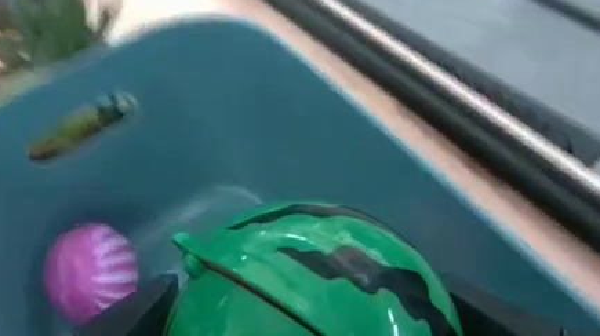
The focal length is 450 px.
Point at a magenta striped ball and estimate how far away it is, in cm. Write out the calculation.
Location: (91, 271)
Edge pixels: (47, 294), (129, 243)
Span in pixels = sqrt((129 - 47)^2 + (294 - 243)^2) = 97 px
Physical span: about 4.8 cm
Depth = focal length * physical span / span in pixels = 450 * 4.8 / 97 = 22.3 cm
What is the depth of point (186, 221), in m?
0.284
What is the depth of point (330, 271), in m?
0.074
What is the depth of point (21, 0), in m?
0.269
